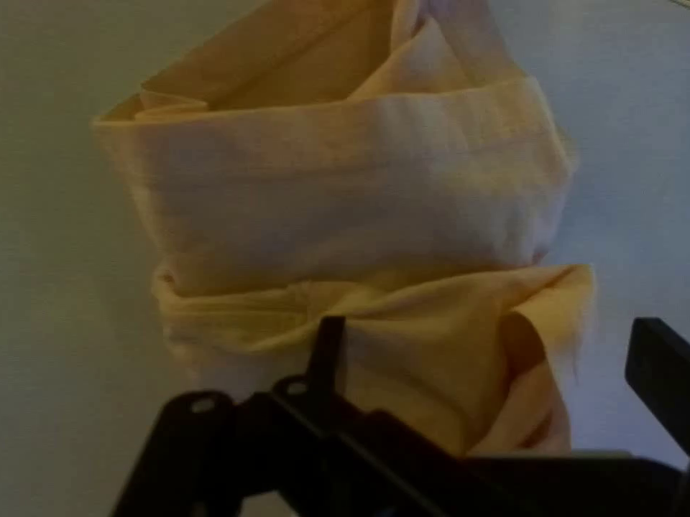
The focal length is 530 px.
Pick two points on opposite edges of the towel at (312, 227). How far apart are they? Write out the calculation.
Actual size ~ 14.5 cm
Edges: (145, 227), (555, 227)
Apparent size = 555 - 145 = 410 px
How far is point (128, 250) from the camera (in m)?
0.207
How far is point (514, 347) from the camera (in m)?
0.182
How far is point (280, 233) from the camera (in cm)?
17.6
